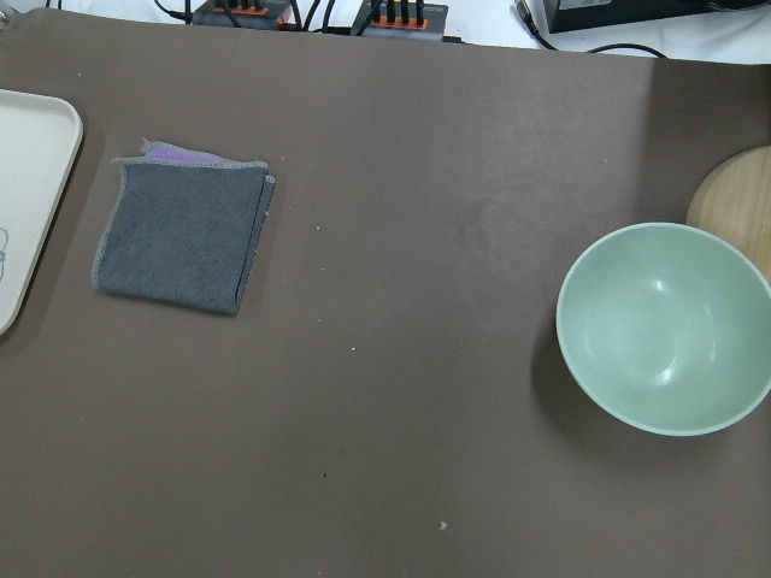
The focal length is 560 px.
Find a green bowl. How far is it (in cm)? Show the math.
Position in the image: (665, 307)
Endpoints: (663, 223), (663, 434)
Size in pixels = 434 - 223 = 211 px
True size ~ 13.3 cm
Distance from the camera = focal length * true size / size in pixels = 560 * 13.3 / 211 = 35.3 cm
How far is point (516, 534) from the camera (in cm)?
37.6
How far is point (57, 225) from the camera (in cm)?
47.2
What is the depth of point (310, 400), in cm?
41.3
